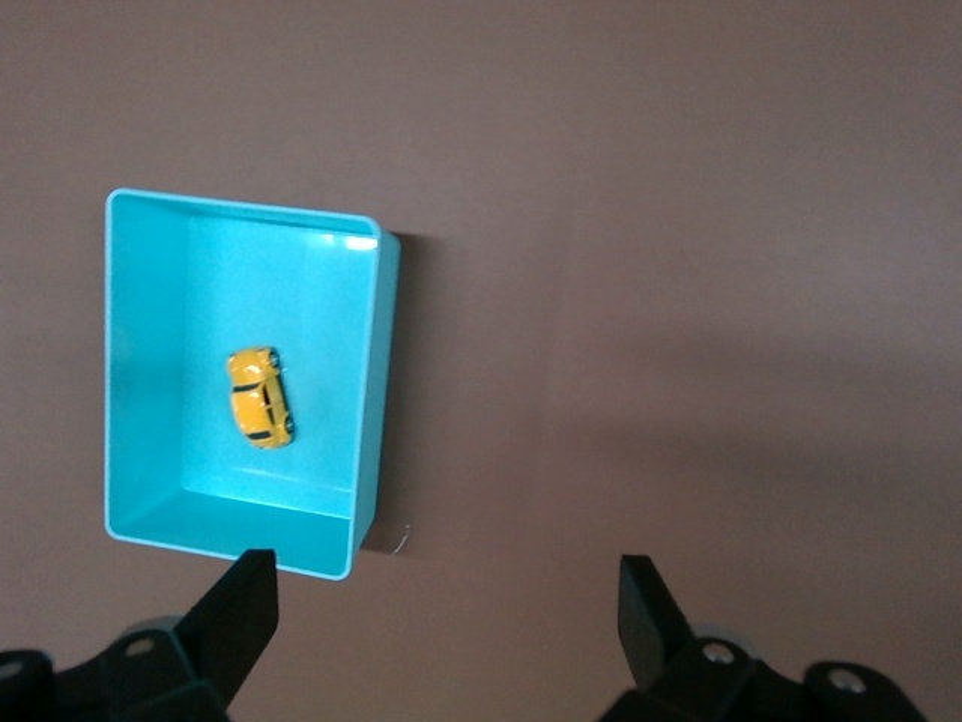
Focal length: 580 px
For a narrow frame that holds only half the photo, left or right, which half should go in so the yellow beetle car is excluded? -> Right
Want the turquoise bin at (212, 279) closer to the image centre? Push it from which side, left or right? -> Left
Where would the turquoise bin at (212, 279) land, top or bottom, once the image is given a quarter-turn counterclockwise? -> Bottom
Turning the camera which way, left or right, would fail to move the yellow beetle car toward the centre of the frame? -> Right
